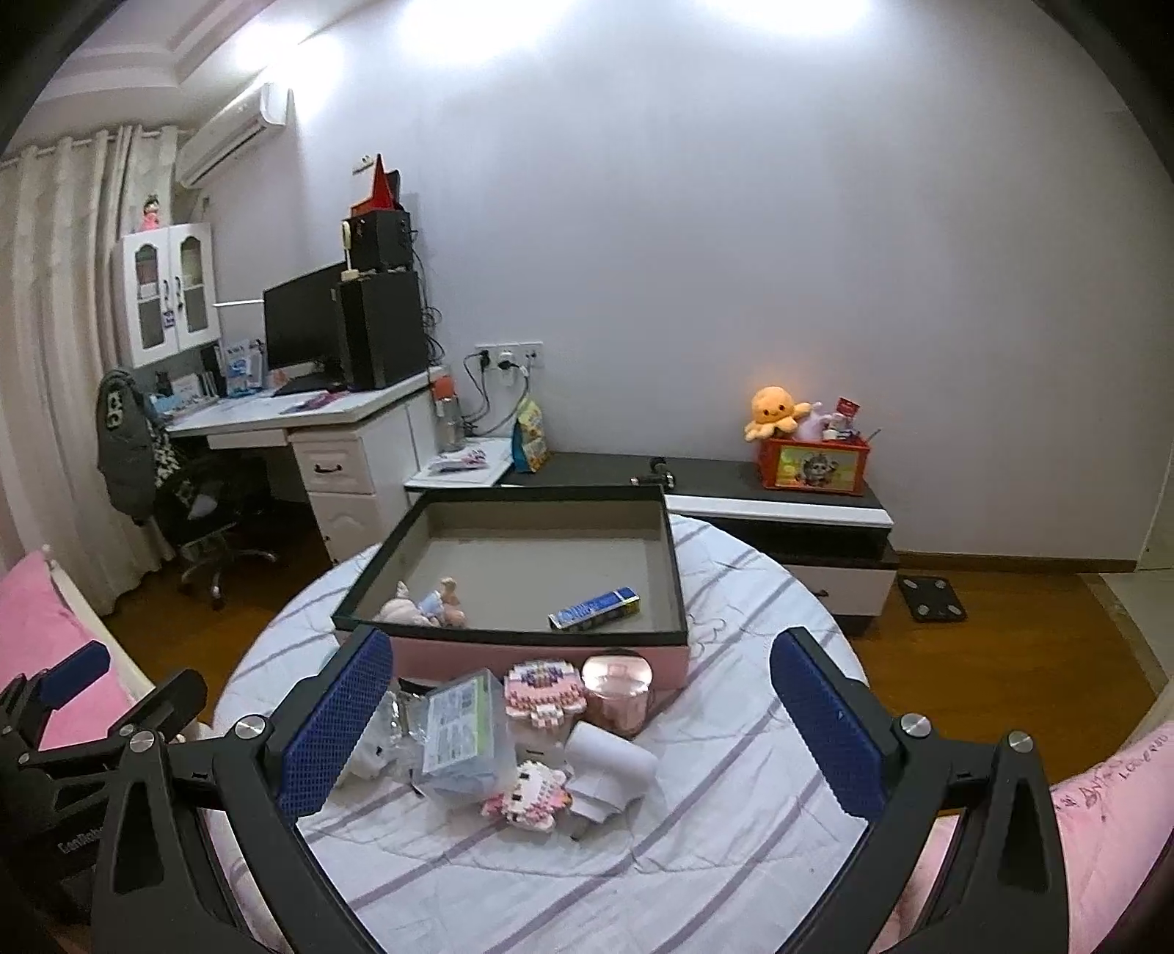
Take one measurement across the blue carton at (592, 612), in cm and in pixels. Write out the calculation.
True span ≈ 8.1 cm
Edges: (550, 626), (639, 597)
Span in the image = √((639 − 550)² + (626 − 597)²) = 94 px
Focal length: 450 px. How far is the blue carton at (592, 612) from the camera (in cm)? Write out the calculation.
Depth = focal length × true span / span in the image = 450 × 8.1 / 94 = 38.8 cm
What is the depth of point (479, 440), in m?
1.583
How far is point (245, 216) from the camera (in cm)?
139.6
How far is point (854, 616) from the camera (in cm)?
119.6
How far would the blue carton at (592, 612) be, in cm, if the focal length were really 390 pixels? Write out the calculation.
Depth = focal length × true span / span in the image = 390 × 8.1 / 94 = 33.6 cm
